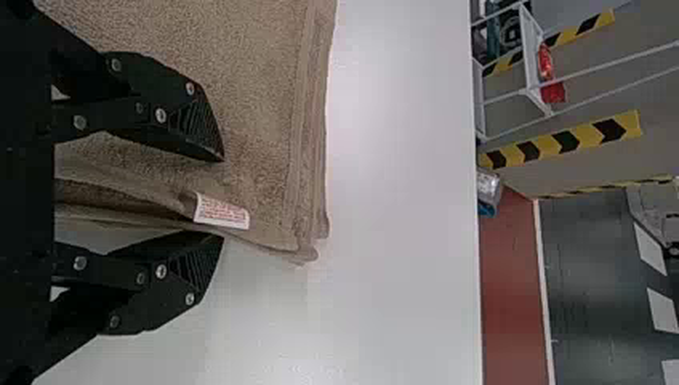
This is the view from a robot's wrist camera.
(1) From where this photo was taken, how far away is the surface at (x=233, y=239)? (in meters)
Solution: 0.204 meters
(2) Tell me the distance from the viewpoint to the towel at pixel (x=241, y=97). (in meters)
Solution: 0.223 meters
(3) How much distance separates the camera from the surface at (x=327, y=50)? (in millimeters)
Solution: 277 millimeters
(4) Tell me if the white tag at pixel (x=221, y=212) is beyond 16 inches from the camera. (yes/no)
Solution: no
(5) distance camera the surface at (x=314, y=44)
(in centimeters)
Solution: 26.8 centimeters
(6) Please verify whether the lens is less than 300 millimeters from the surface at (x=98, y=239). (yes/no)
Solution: yes
